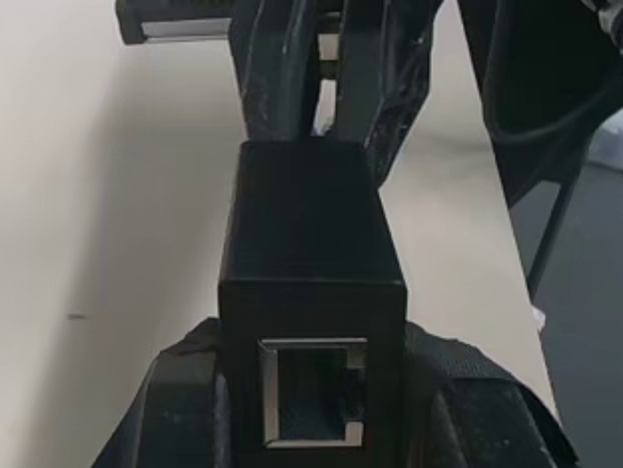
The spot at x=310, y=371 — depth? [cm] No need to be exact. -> approx. 8 centimeters
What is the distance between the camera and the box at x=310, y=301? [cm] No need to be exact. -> approx. 8 centimeters
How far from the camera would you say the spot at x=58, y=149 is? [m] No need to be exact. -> approx. 0.30 meters
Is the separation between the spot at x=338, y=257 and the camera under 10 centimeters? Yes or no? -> yes
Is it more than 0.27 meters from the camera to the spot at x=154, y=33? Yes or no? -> no
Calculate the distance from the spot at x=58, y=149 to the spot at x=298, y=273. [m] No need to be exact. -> approx. 0.25 meters
